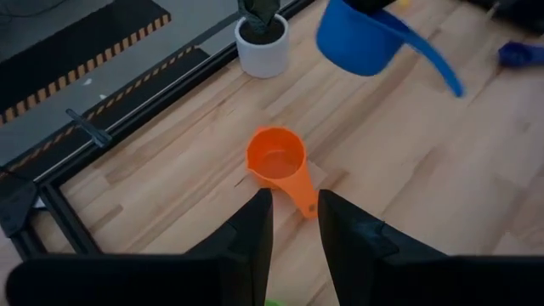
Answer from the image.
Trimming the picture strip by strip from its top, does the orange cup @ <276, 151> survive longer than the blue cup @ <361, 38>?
Yes
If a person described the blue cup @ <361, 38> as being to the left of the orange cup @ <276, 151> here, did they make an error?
Yes
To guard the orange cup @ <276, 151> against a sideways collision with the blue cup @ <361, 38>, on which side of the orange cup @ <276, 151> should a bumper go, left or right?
Right
